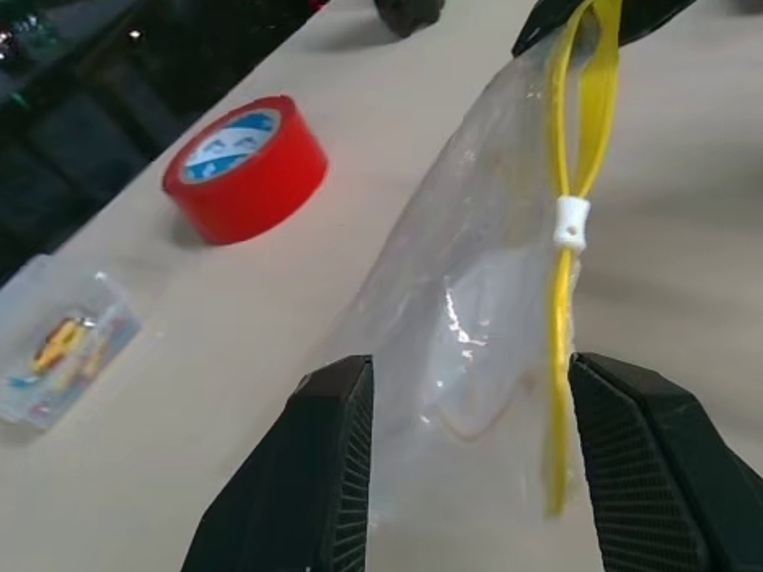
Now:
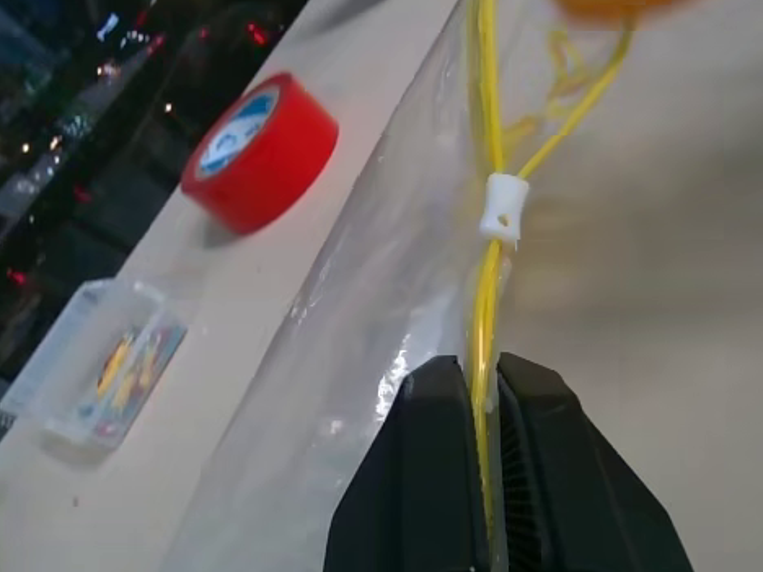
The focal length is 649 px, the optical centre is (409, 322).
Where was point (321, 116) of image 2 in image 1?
[316, 149]
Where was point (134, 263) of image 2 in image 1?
[89, 235]
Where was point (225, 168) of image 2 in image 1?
[212, 178]
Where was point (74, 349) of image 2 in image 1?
[16, 313]
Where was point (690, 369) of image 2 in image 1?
hidden
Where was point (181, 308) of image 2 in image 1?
[138, 303]
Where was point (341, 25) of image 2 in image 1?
[347, 48]
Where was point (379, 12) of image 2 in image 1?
[387, 50]
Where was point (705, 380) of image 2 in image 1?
hidden
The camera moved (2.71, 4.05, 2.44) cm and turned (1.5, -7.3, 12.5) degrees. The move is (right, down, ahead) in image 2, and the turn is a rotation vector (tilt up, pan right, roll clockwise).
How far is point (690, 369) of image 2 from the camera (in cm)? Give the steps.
Same point in image 1: hidden, so can't triangulate
Depth by eye ≈ 16.8 cm
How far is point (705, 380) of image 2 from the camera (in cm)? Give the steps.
Same point in image 1: hidden, so can't triangulate
Depth by eye ≈ 16.4 cm
